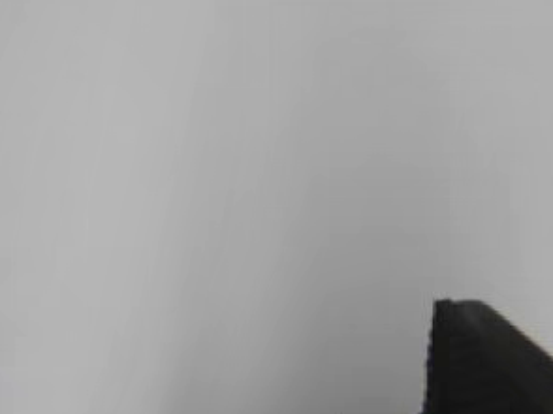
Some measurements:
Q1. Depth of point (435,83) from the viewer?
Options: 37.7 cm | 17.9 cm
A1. 37.7 cm

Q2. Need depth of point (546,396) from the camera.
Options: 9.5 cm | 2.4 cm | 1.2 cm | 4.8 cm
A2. 9.5 cm

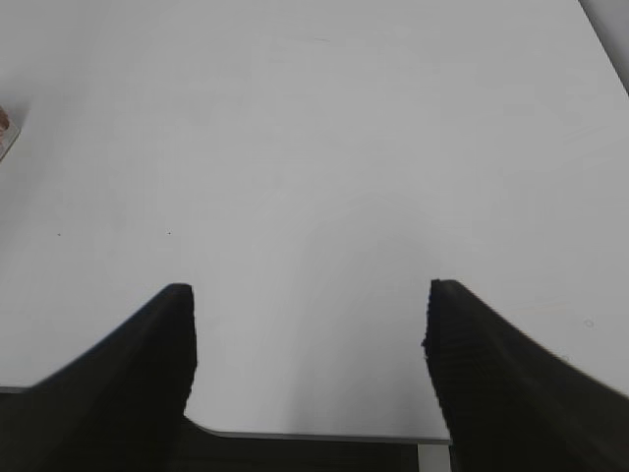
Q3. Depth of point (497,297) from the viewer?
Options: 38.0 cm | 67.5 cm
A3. 38.0 cm

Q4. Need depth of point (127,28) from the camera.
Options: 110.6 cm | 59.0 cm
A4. 59.0 cm

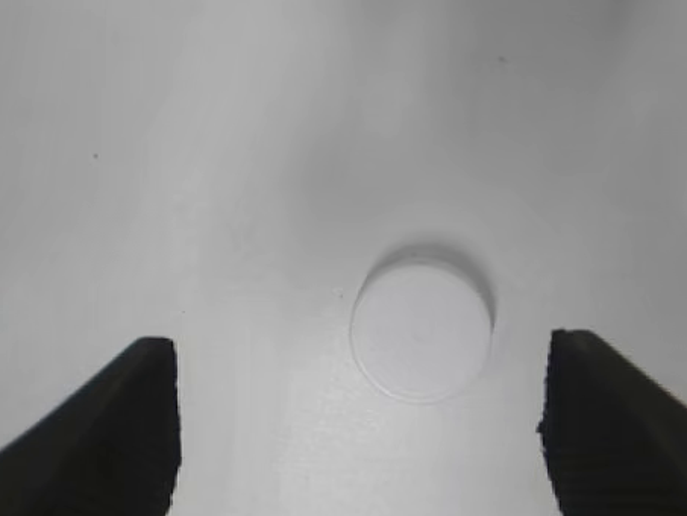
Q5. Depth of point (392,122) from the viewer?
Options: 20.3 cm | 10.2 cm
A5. 20.3 cm

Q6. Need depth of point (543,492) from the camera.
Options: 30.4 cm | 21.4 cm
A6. 21.4 cm

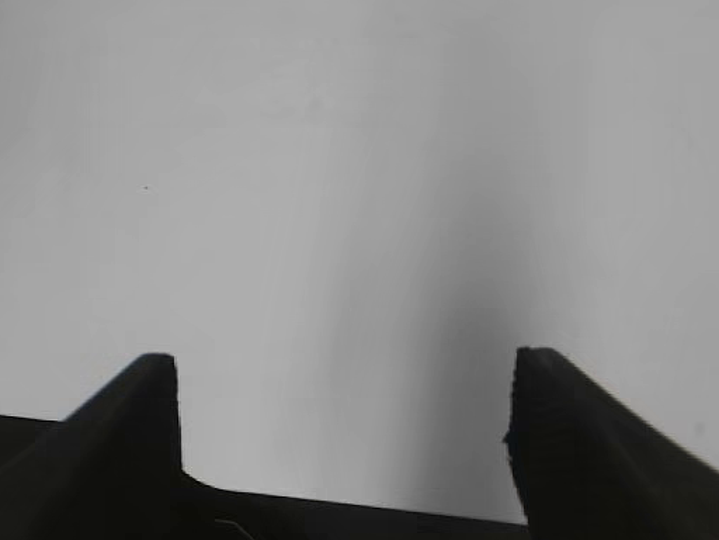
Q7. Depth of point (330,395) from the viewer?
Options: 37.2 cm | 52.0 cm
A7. 37.2 cm

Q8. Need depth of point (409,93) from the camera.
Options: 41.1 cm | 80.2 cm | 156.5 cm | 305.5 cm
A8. 41.1 cm

